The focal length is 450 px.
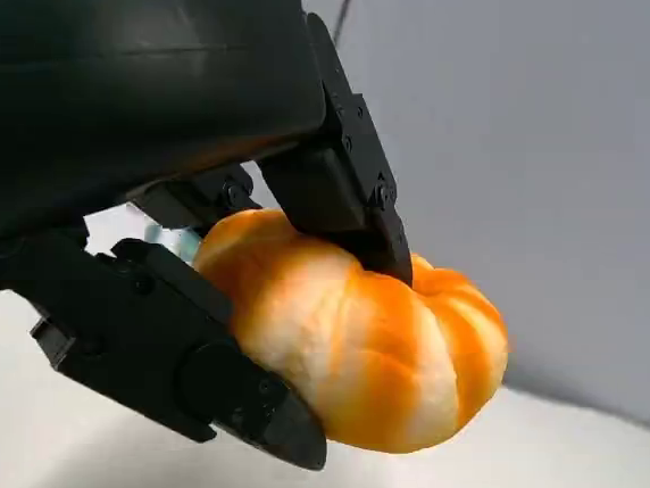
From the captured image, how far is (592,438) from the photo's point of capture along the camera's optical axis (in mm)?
359

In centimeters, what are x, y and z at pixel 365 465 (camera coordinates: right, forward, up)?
(2.5, 27.2, -13.6)

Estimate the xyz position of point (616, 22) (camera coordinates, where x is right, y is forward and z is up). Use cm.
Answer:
(20.1, 30.2, 15.4)

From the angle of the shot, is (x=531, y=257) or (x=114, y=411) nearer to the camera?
(x=114, y=411)

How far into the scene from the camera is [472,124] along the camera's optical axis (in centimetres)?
36.4

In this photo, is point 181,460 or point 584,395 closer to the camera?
point 181,460

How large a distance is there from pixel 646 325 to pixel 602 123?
175mm

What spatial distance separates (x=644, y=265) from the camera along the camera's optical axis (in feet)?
1.154

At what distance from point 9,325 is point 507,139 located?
389mm

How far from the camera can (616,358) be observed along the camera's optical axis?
0.383 m

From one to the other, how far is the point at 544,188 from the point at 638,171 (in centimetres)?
6.5

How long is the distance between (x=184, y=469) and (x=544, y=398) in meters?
0.315

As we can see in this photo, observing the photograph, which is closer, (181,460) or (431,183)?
(181,460)

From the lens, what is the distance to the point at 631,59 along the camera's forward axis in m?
0.307

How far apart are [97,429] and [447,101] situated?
0.336 m

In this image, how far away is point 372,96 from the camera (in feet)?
1.238

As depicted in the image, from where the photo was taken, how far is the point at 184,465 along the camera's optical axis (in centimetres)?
24.2

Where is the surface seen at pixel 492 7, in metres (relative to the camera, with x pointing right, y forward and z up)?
(0.124, 0.327, 0.176)

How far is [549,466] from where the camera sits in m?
0.316

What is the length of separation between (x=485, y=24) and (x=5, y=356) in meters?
0.400

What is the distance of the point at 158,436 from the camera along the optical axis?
0.833ft
